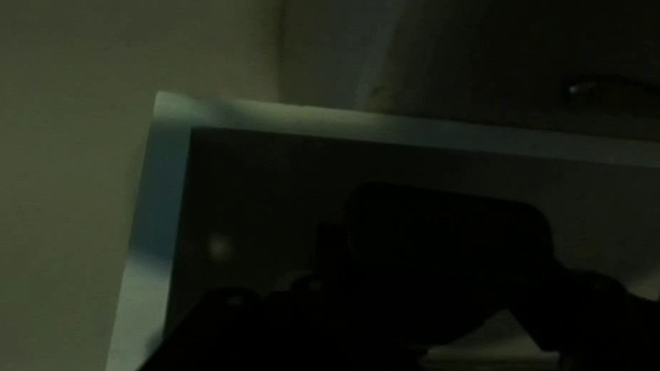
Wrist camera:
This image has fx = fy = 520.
**Is the black remote at column 448, row 230 at a shallower depth than the spot at pixel column 360, row 106? True or false?**
true

**Does the spot at pixel column 141, row 291 sit beyond the 30 cm mark from the camera? True or false?**
false

**How far away from the viewer does the spot at pixel column 636, row 219 sit? Tell me briefly.**
Close to 25.0 cm.

**closer one? the spot at pixel column 59, row 327 / the spot at pixel column 546, row 20
Reply in plain English.**
The spot at pixel column 546, row 20, by the look of it.

**Tell me the distance between the spot at pixel column 636, row 219 and the black remote at column 448, row 230. Answer in a sentence.**
It comes to 16.6 cm.

**Can you tell how far the spot at pixel column 138, row 45 is from the camera? Answer in a sentence.**
I'd estimate 64.5 cm.

**Checking: how far is the spot at pixel column 74, row 83 from my camera right now? Tell me briefly.**
Somewhere near 59.9 cm.

